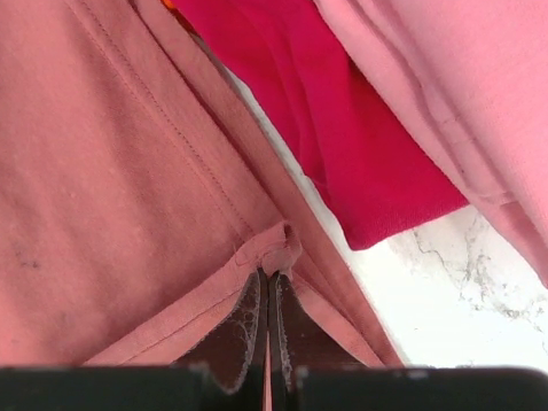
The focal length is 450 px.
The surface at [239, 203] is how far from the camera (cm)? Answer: The surface at [239, 203] sits about 18.1 centimetres away.
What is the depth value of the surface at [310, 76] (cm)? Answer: The depth is 13.5 centimetres.
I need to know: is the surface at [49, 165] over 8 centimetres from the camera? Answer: Yes.
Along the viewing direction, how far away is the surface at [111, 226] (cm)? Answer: I'd estimate 18.9 centimetres.
